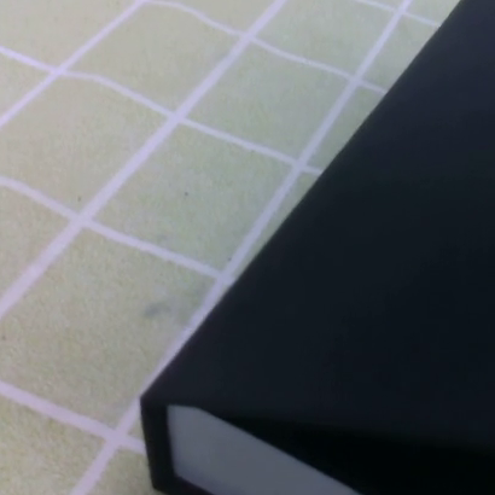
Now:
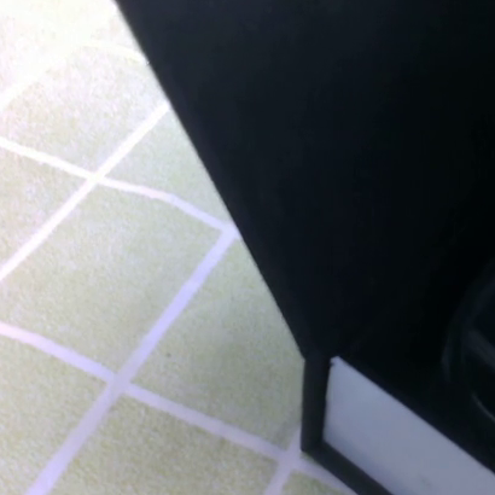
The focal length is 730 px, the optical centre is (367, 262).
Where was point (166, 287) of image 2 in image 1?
[8, 274]
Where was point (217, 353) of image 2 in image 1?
[54, 337]
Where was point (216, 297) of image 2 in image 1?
[59, 284]
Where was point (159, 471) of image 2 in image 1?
out of view
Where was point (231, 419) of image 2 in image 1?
[61, 400]
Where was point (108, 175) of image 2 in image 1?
out of view
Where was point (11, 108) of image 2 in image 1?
out of view
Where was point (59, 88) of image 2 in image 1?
out of view
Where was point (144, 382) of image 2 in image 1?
out of view
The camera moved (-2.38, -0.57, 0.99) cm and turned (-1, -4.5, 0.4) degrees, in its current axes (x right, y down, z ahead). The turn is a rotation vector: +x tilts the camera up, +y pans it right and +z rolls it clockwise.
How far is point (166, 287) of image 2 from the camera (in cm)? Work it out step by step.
In image 1: (8, 274)
Lens distortion: small
With the camera's turn undone = (8, 274) rotated by (1, 4.5, -0.4) degrees = (77, 263)
Parallax in x = 77 - 166 = -89 px
Pixels from centre = 77 - 367 = -290 px
Depth = (focal length * move right - pixels from centre * move ahead) / parallax = (730 * (-2.38) - (-290) * 0.99) / (-89) = (-1737.4 - (-287.1)) / (-89) = -1450.3 / (-89) = 16.3 cm
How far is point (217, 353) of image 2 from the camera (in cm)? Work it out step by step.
In image 1: (54, 337)
Lens distortion: small
With the camera's turn undone = (54, 337) rotated by (1, 4.5, -0.4) degrees = (121, 324)
Parallax in x = 121 - 217 = -96 px
Pixels from centre = 121 - 367 = -246 px
Depth = (focal length * move right - pixels from centre * move ahead) / parallax = (730 * (-2.38) - (-246) * 0.99) / (-96) = (-1737.4 - (-243.54)) / (-96) = -1493.86 / (-96) = 15.6 cm
